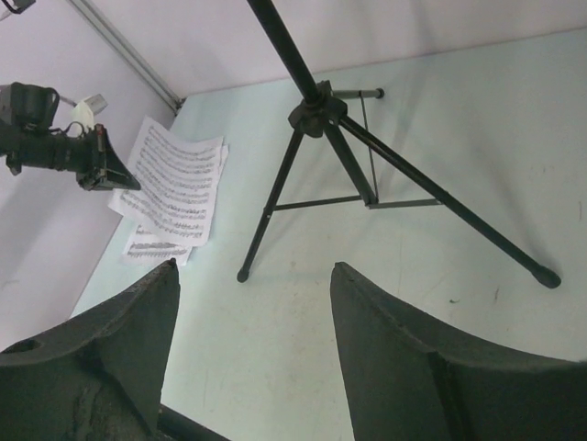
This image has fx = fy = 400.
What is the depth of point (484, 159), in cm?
55.5
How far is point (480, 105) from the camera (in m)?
0.602
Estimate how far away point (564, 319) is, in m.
0.419
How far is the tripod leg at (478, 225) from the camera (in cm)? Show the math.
True size ≈ 30.2 cm
Endpoints: (340, 121), (558, 285)
Apparent size = √((558 - 340)² + (285 - 121)²) = 273 px
Depth = focal length · true size / apparent size = 400 · 30.2 / 273 = 44.2 cm
